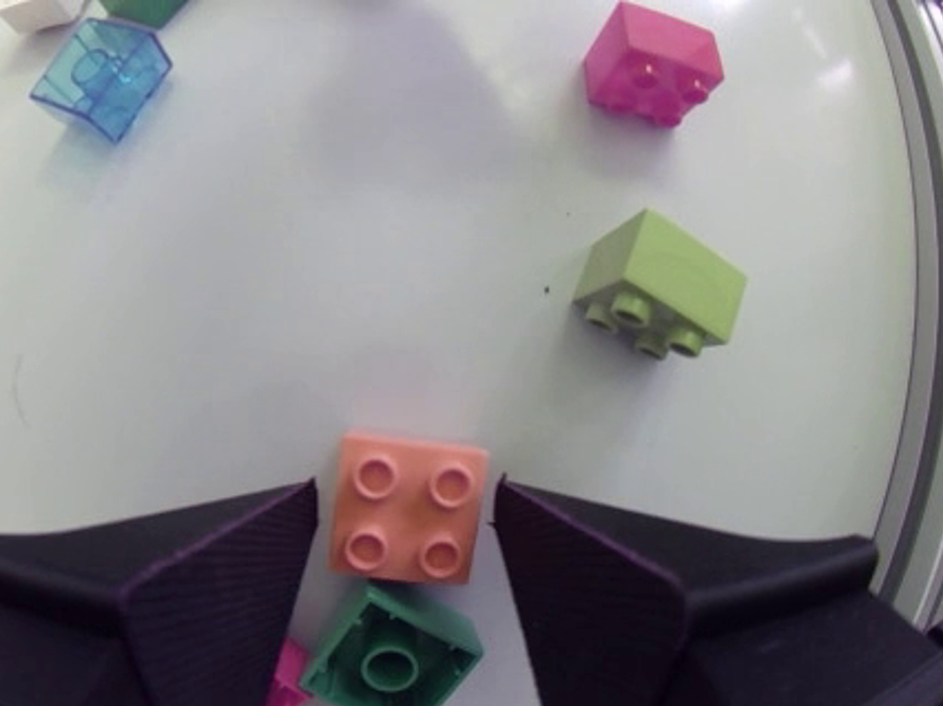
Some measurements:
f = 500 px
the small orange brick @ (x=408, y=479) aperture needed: 3 cm.
